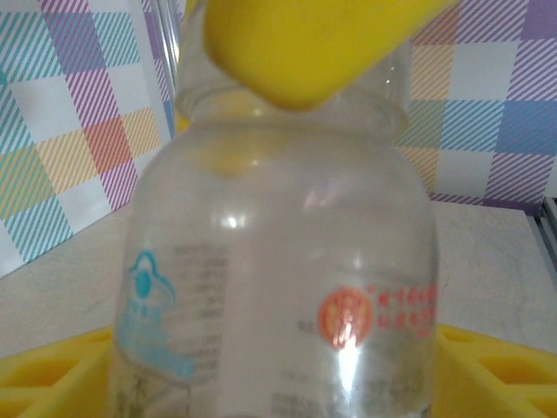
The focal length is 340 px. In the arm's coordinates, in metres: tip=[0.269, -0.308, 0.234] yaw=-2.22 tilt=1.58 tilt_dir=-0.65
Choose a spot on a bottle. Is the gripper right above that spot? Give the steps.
Bottle: pixel (279, 291)
Going straight down, the gripper lands at: (276, 339)
Gap right in the image ~ 0.003 m
Gap up in the image ~ -0.022 m (measured parallel to the ground, though from here the point appears above the landing spot)
Image right, in the arm's axes = (cos(yaw), sin(yaw)) = (cos(-2.22), sin(-2.22)) = (-0.605, -0.797)
Image up, in the arm's axes = (-sin(yaw), cos(yaw)) = (0.797, -0.605)
Move = gap right * image right + gap up * image up = 0.003 * (-0.605, -0.797) + (-0.022) * (0.797, -0.605) = (-0.019, 0.011) m
Target = tip + move = (0.269, -0.308) + (-0.019, 0.011) = (0.250, -0.297) m
Distance to move = sqrt((-0.019)**2 + 0.011**2) = 0.022 m
Lined up (within 0.02 m)? 0.022 >= 0.02, so no
